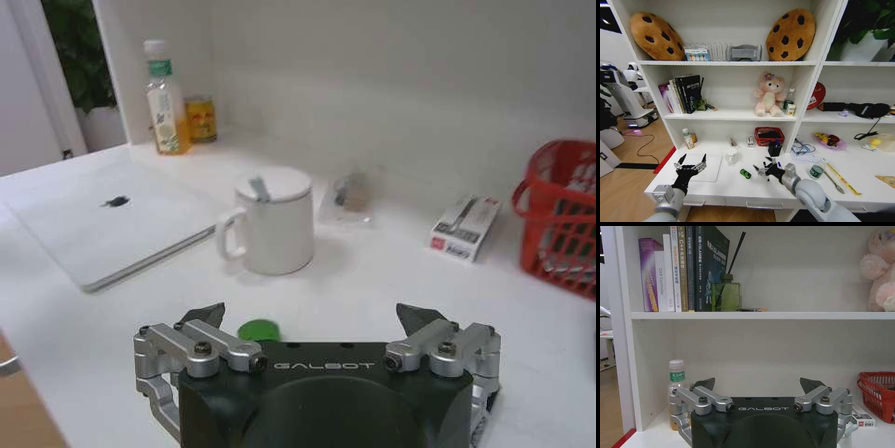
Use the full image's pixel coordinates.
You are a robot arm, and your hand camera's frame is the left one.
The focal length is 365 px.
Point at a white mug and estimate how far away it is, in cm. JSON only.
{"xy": [275, 218], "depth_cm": 37.8}
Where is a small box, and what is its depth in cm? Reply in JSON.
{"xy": [462, 227], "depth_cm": 45.7}
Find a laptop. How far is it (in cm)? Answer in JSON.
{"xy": [113, 218], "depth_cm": 50.2}
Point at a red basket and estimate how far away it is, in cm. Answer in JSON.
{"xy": [568, 225], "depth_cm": 35.6}
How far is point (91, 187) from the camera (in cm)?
58.3
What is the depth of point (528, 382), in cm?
29.7
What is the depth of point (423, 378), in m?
0.119
